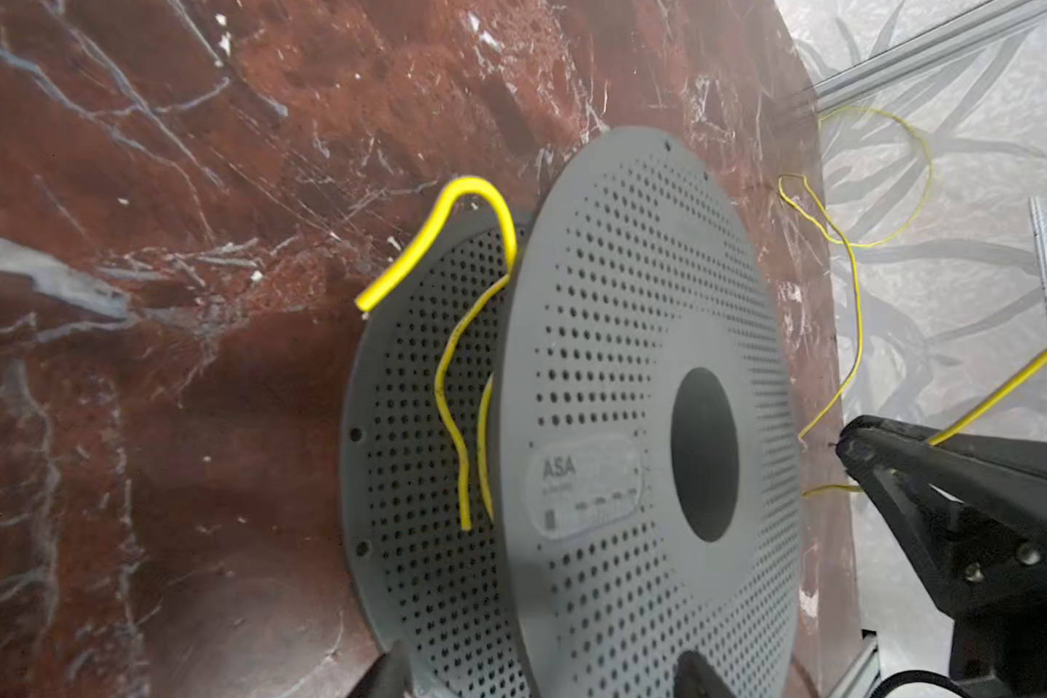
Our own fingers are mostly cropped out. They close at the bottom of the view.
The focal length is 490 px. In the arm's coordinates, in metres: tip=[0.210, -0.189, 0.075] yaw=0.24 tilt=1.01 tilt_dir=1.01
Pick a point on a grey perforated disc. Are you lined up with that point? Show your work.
Grey perforated disc: pixel (652, 567)
Going straight down, the gripper lands at: (536, 684)
Error right in the image ≈ 0.046 m
Error up in the image ≈ 0.016 m
Image right, in the arm's axes = (cos(yaw), sin(yaw)) = (cos(0.24), sin(0.24)) = (0.971, 0.238)
Image up, in the arm's axes = (-sin(yaw), cos(yaw)) = (-0.238, 0.971)
Move = error right · image right + error up · image up = 0.046 · (0.971, 0.238) + 0.016 · (-0.238, 0.971) = (0.041, 0.026) m
Target = tip + move = (0.210, -0.189) + (0.041, 0.026) = (0.251, -0.163) m
Distance to move = √(0.041² + 0.026²) = 0.049 m
Lined up (within 0.02 m)? 0.049 ≥ 0.02, so no
